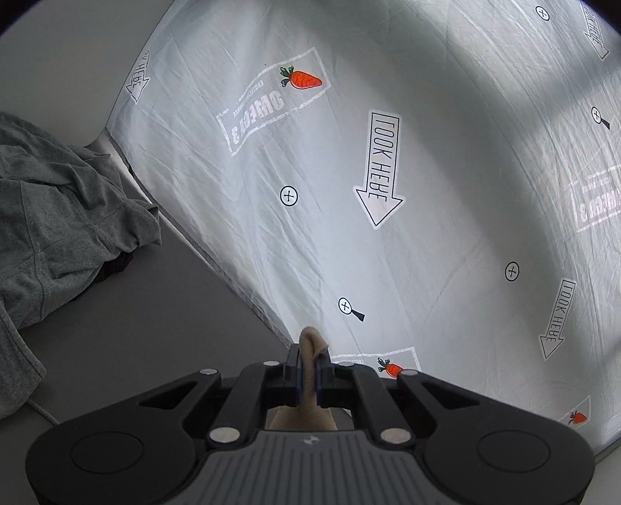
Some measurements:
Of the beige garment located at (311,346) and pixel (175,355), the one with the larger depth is pixel (175,355).
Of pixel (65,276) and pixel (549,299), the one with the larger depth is pixel (549,299).
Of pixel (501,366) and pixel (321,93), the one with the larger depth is pixel (501,366).
